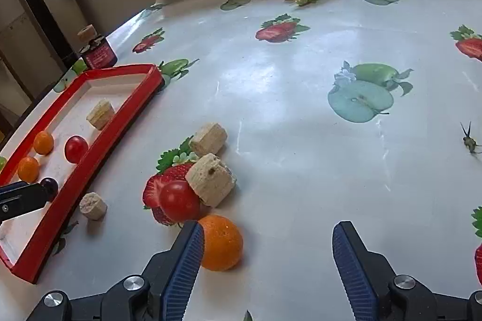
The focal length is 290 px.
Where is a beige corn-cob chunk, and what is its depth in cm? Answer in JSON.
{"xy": [210, 179], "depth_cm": 19.5}
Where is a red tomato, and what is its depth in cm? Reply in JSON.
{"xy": [179, 202], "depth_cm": 19.6}
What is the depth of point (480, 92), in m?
0.221
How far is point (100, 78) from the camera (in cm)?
40.2
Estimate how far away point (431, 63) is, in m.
0.263
